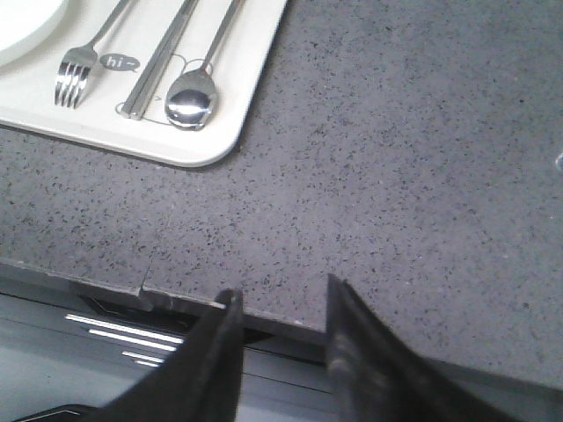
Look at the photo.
Query: Looking through the wrist camera, do I go up or down to face the spoon head-on? Answer in JSON.
Result: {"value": "up"}
Query: How far across, left or right, is the spoon from the jaws? (Unit: m) Answer in JSON. Use signs: + is right.
Result: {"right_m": -0.070}
Query: In this image, is the steel fork less than 0.2 m from the tips of the fingers? Answer in JSON.
Result: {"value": false}
Query: sideways and vertical correction to aim the gripper at the round white plate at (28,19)? (Unit: m) Answer in JSON. Positive means right and down.
Result: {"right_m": -0.212, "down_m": -0.085}
